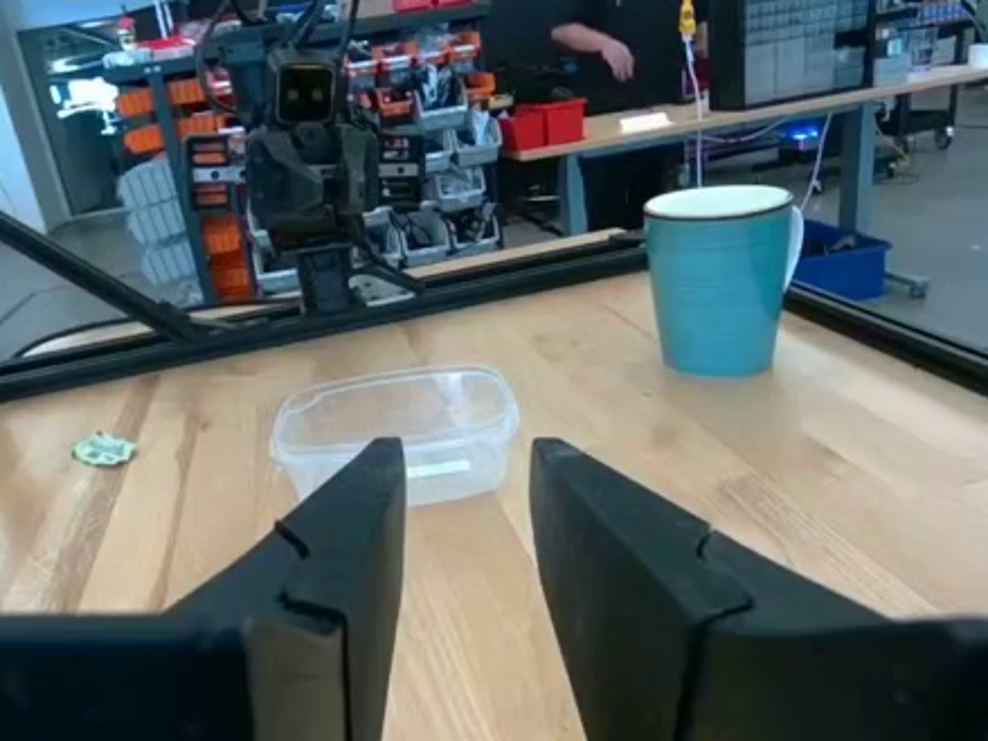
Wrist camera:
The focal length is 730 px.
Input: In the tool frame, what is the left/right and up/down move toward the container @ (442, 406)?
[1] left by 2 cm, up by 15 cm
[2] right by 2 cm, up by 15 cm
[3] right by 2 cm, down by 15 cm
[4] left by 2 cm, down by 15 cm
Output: 3
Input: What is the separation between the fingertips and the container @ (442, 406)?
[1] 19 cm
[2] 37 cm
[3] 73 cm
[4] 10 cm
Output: 2
